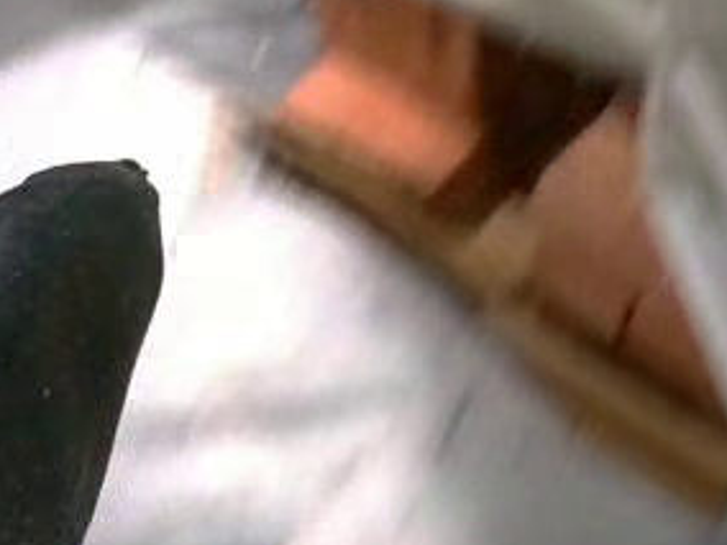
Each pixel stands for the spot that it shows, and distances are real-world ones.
Q: If I drew a straight line from the spot at pixel <510, 431> to the spot at pixel <467, 359>, how long would it be?
A: 7.2 centimeters.
Q: Let me know the depth of the spot at pixel <216, 159>.
A: 106.4 centimeters.
Q: distance from camera to the spot at pixel <682, 198>?
A: 56.8 centimeters.
